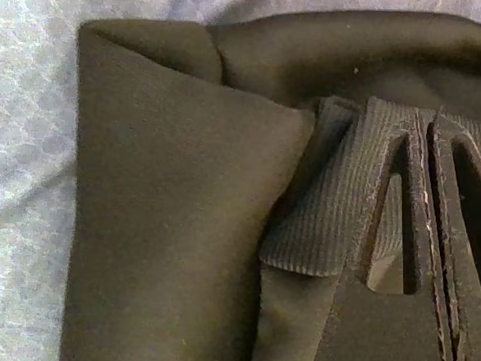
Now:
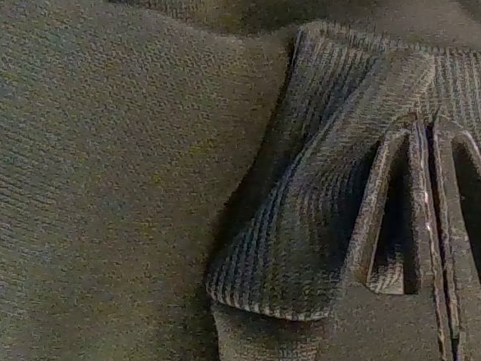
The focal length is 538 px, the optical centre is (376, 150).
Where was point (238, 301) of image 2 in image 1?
[280, 263]
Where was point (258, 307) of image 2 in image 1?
[294, 267]
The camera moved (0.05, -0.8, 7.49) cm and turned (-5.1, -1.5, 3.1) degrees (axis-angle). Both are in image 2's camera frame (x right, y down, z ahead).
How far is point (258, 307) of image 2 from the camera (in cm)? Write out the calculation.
Same point in image 1: (294, 267)
Lens distortion: small
Corrected for the turn = (294, 267) rotated by (5.1, 1.5, -3.1) degrees = (315, 221)
Shift in y = 221 - 307 = -86 px
Pixels from centre = 221 - 150 = 71 px
Depth = (focal length * move down - pixels from centre * move ahead) / shift = (538 * (-0.8) - 71 * 7.49) / (-86) = (-430.4 - 531.79) / (-86) = -962.19 / (-86) = 11.2 cm
